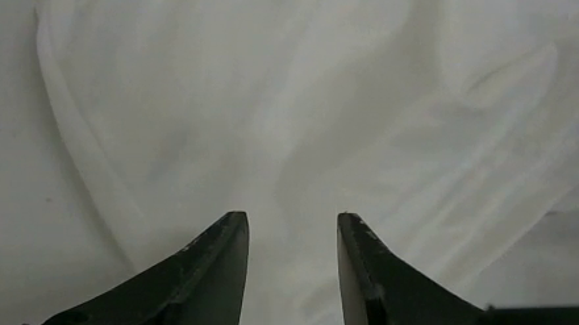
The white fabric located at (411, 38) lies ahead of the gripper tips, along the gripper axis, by 100 millimetres.
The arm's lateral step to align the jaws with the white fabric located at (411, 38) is 50 millimetres right.
